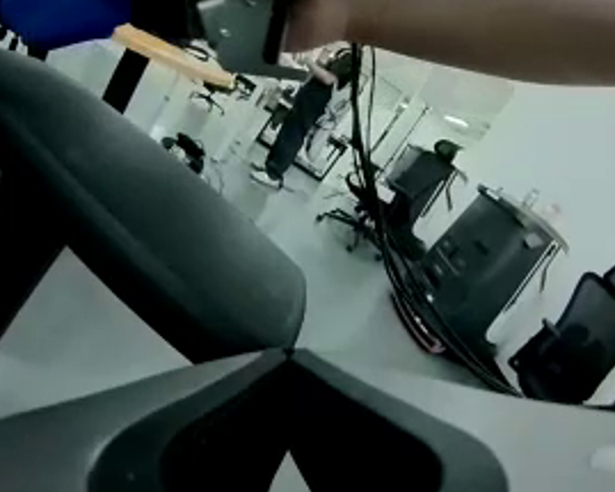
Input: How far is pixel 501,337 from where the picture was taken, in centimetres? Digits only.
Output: 227.5
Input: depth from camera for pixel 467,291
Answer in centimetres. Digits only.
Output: 206.9
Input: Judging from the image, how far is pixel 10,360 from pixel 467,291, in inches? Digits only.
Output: 86.9
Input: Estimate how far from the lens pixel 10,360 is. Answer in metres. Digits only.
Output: 0.740
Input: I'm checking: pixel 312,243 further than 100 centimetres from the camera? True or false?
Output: True.
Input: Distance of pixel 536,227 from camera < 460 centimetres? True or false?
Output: True.
